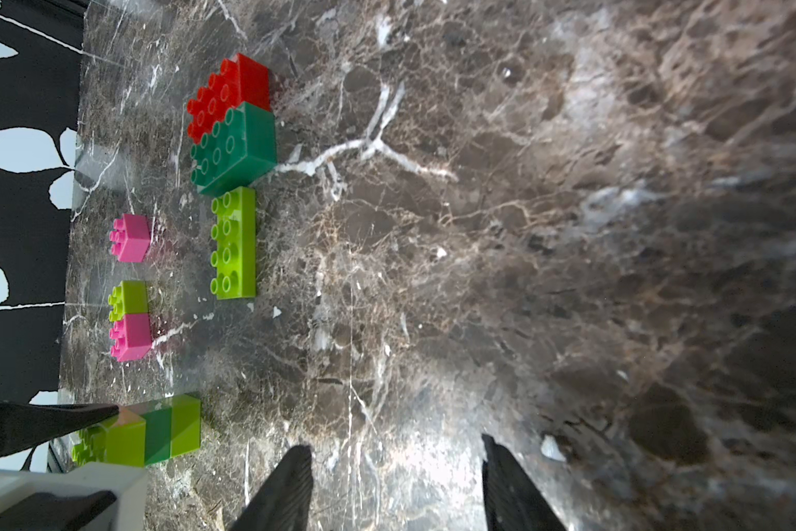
A robot ignoring depth compares the image sizes of the pink brick at 129,235 and the green toy block at 233,155. Would it underestimate or overestimate the true size of the pink brick at 129,235 relative to the green toy block at 233,155?

underestimate

To make 'the green toy block at 233,155 is ___ the camera than the pink brick at 129,235' false, which would you put in the blank, farther from or closer to?

farther from

Assuming grippers parked at each side edge of the image and the closer one picks things up, will the left gripper pick up the green toy block at 233,155?

yes

